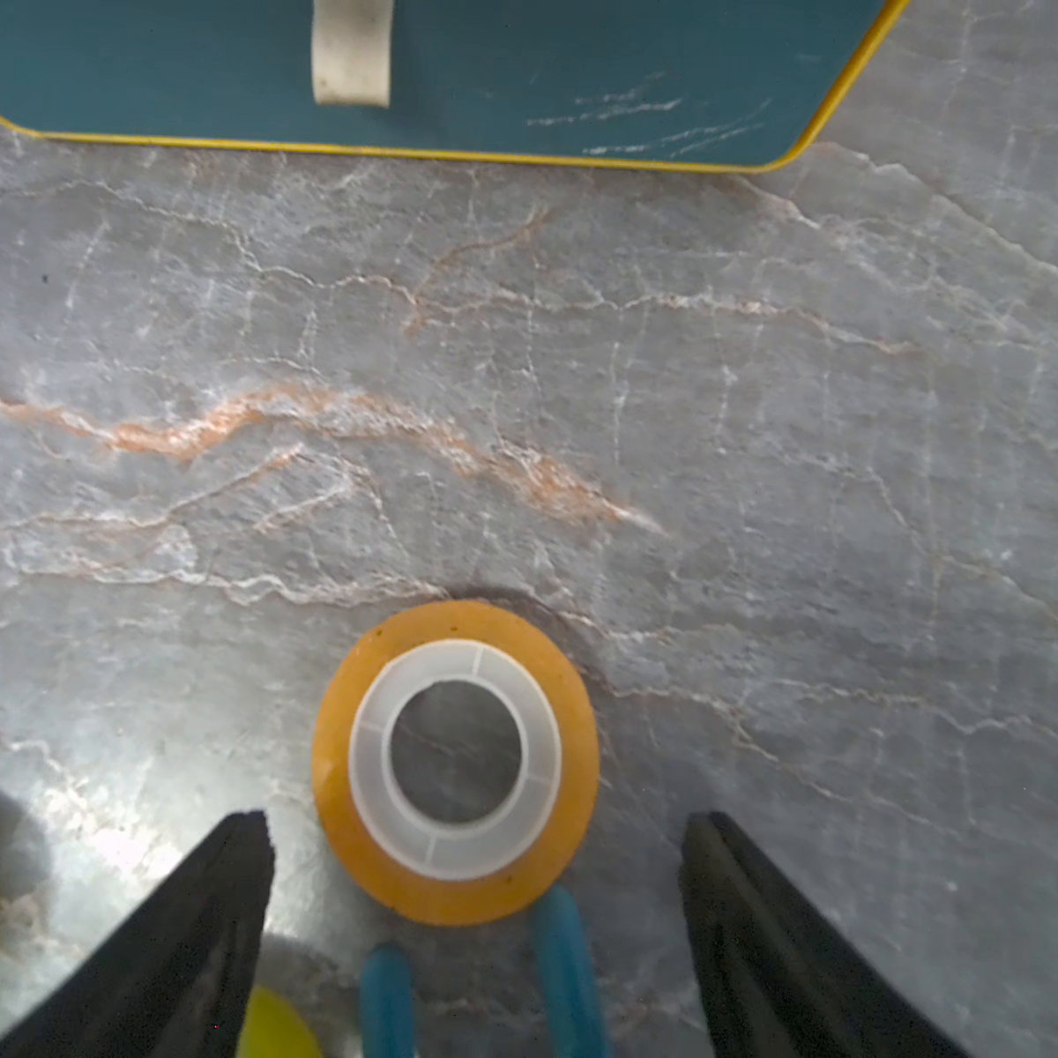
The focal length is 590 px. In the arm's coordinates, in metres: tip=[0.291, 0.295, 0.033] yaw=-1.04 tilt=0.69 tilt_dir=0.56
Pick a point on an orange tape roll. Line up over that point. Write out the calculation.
Orange tape roll: pixel (450, 872)
Spot straight below the gripper: (474, 826)
Offset right in the picture ~ -0.004 m
Offset up in the picture ~ -0.007 m
Picture right, in the arm's axes = (cos(yaw), sin(yaw)) = (cos(-1.04), sin(-1.04)) = (0.506, -0.862)
Picture up, in the arm's axes = (-sin(yaw), cos(yaw)) = (0.862, 0.506)
Move = offset right * picture right + offset up * picture up = -0.004 * (0.506, -0.862) + (-0.007) * (0.862, 0.506) = (-0.008, 0.000) m
Goal = tip + move = (0.291, 0.295) + (-0.008, 0.000) = (0.283, 0.295) m
Distance to move = sqrt((-0.008)**2 + 0.000**2) = 0.008 m
Lined up already (within 0.02 m)? 0.008 < 0.02, so yes
